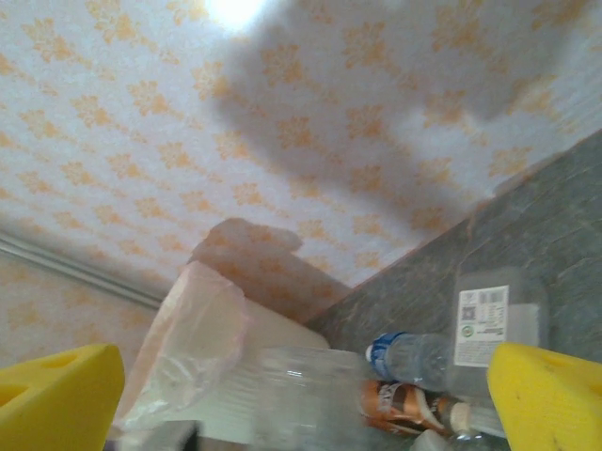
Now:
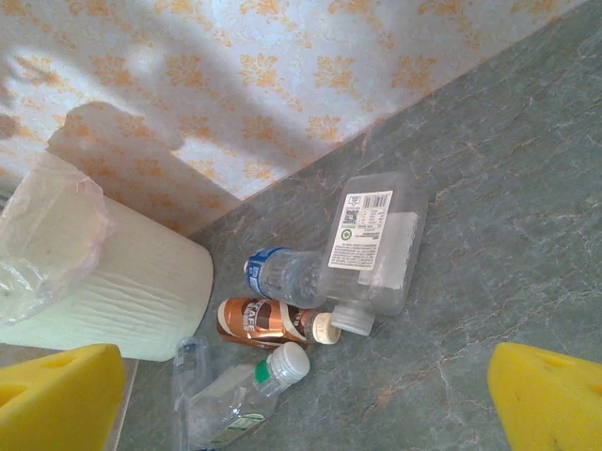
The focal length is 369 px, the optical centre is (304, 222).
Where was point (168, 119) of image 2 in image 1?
[289, 225]
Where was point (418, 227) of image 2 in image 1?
[542, 315]
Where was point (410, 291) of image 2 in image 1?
hidden
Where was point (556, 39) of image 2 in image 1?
out of view
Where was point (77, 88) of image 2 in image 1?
[219, 209]
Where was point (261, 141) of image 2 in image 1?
[369, 235]
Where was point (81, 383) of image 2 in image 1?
on the gripper
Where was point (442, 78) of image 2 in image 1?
[540, 162]
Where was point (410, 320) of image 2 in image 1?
hidden
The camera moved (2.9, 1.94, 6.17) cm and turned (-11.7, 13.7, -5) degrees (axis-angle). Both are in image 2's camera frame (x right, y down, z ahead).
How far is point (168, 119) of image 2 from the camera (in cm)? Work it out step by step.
In image 1: (289, 225)
Lens distortion: small
Without the rotation = (289, 225) rotated by (11.7, -13.7, 5) degrees = (200, 142)
Disparity in x = 200 - 168 = 32 px
Pixels from centre = 200 - 304 = -104 px
Depth = (focal length × move right - pixels from centre × move ahead) / disparity = (369 × 2.9 - (-104) × 6.17) / 32 = (1070.1 - (-641.68)) / 32 = 1711.78 / 32 = 53.5 cm
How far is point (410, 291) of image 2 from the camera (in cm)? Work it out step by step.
In image 1: hidden, so can't triangulate
Depth ≈ 36.5 cm
